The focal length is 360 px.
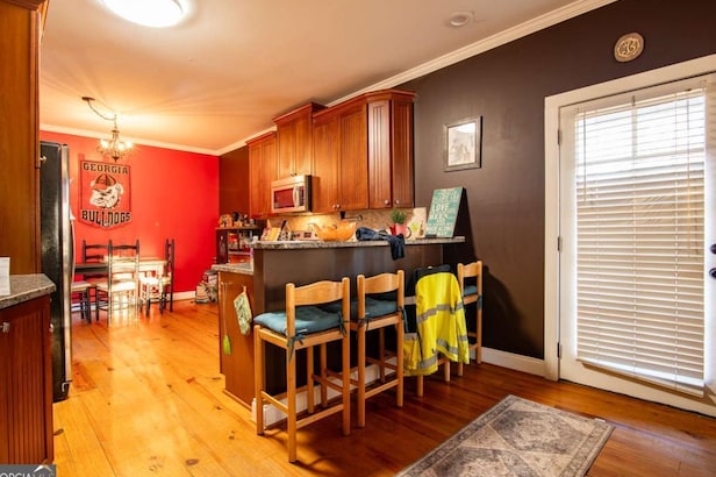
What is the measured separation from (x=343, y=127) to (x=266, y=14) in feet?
5.08

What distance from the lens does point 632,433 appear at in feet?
6.59

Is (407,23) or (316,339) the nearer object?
(316,339)

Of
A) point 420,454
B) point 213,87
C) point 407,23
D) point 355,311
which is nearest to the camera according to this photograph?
point 420,454

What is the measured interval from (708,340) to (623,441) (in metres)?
0.85

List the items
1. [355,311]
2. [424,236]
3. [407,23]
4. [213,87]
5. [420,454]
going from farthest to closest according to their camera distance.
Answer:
[213,87] → [424,236] → [407,23] → [355,311] → [420,454]

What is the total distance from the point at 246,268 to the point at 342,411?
104 cm

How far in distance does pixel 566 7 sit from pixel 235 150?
17.8 ft

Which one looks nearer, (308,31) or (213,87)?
(308,31)

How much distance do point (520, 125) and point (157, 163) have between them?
5888mm

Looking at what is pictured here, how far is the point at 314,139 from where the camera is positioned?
4509 mm

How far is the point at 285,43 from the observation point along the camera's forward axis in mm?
3154

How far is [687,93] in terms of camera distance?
88.3 inches

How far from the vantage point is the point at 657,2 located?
234cm

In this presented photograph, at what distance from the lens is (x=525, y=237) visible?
2943 millimetres

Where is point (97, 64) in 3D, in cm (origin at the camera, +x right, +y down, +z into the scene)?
(-249, -166, 348)

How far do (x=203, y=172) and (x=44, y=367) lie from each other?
5986 millimetres

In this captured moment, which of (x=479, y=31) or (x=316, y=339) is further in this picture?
(x=479, y=31)

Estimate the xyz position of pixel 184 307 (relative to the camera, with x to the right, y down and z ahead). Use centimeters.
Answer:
(-276, 110, 577)

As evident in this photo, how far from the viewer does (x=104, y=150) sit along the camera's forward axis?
15.4 feet

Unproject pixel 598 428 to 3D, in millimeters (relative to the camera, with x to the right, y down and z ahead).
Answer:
(1343, 1064, 2045)

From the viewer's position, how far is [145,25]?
278 cm

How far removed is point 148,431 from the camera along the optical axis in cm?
207
